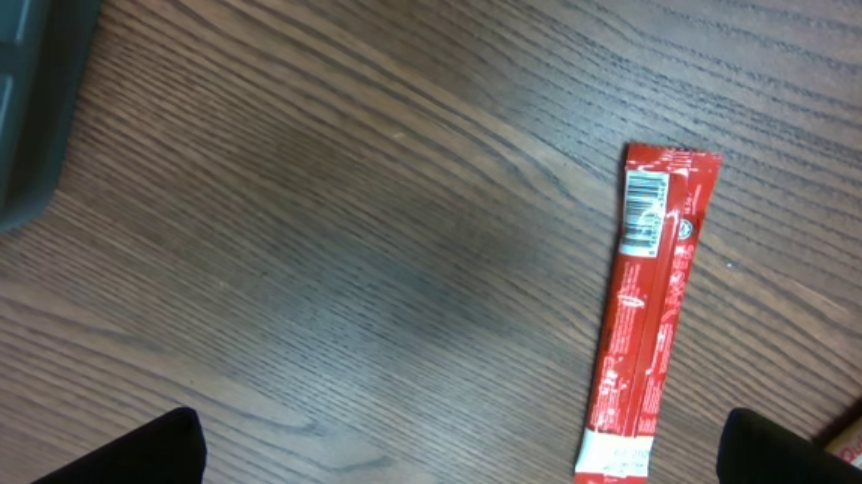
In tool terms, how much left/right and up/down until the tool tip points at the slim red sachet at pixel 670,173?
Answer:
Go 84mm to the right and 21mm up.
